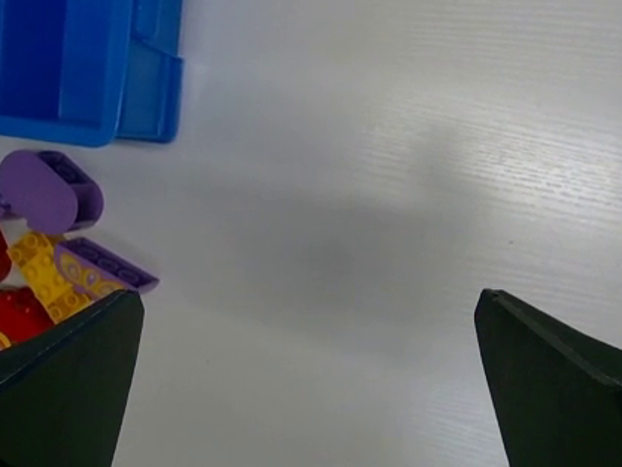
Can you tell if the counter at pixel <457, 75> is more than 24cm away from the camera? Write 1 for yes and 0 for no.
1

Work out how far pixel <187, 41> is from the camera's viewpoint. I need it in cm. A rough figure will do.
approx. 37cm

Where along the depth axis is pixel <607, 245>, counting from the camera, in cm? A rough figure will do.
approx. 33cm

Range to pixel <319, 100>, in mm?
approx. 359mm

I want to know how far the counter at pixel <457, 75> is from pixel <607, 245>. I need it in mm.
approx. 131mm

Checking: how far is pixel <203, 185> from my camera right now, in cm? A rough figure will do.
approx. 38cm

